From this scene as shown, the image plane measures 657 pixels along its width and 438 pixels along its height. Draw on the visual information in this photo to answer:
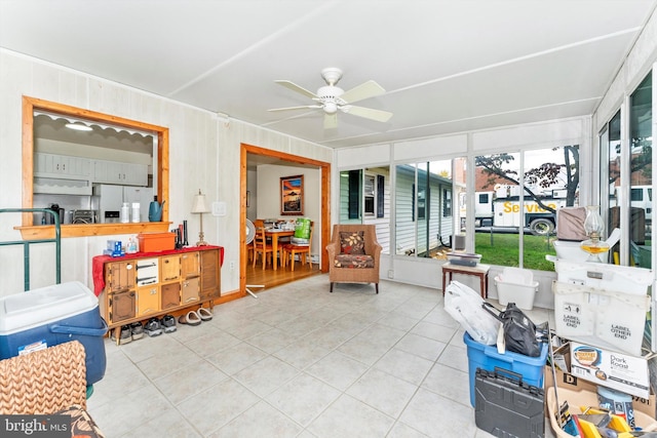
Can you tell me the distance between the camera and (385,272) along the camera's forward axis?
17.4 ft

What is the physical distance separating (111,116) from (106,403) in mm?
2594

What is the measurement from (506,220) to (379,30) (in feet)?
11.3

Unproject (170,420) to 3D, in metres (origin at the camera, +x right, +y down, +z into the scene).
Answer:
(-0.96, 1.22, 1.75)

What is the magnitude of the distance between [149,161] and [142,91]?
3.80 meters

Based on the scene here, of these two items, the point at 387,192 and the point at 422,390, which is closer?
the point at 422,390

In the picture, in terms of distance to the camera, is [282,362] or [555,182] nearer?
[282,362]

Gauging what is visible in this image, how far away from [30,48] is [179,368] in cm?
285

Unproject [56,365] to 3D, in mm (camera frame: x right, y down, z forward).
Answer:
(-1073, 580, 1134)

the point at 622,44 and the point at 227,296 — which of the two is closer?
the point at 622,44

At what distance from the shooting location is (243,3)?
1796 millimetres

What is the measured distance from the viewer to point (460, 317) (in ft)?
5.94

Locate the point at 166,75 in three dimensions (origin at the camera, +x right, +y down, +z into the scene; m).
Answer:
(-1.55, -1.38, 2.75)

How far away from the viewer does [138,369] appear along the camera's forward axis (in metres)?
2.28

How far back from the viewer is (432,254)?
4.92 meters

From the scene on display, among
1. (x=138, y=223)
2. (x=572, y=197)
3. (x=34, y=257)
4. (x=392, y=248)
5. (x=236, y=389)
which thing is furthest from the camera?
(x=392, y=248)

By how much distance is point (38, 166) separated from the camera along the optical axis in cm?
483

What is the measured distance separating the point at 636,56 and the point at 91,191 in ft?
24.9

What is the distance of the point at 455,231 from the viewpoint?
4.65 m

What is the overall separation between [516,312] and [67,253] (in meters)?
3.73

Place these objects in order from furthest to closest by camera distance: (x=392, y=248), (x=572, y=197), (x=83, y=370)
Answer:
1. (x=392, y=248)
2. (x=572, y=197)
3. (x=83, y=370)

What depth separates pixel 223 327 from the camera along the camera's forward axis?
309 cm

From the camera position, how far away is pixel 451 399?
1.95 m
